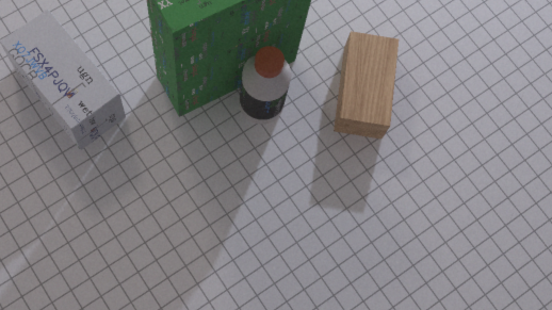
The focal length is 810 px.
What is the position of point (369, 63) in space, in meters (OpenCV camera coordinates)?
(0.105, -0.103, 0.915)

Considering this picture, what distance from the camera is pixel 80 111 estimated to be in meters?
0.840

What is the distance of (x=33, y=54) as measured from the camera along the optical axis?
854 millimetres

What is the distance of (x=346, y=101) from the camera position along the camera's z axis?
2.949 ft

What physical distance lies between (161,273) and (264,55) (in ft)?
0.845

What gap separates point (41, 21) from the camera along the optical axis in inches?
34.10

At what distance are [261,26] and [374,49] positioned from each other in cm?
17.0

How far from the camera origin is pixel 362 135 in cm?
93.6

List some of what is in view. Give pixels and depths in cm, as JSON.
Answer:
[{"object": "block", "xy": [367, 85], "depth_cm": 90.7}, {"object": "bottle", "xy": [264, 85], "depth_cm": 83.8}, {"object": "box", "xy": [229, 13], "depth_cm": 74.0}]

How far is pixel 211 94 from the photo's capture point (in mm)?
911

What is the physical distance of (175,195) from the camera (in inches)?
35.33

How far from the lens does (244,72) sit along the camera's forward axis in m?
0.851

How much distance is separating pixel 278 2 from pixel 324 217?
256 millimetres

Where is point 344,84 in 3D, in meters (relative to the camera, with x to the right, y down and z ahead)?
(0.076, -0.078, 0.905)

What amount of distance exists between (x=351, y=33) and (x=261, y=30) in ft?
0.483
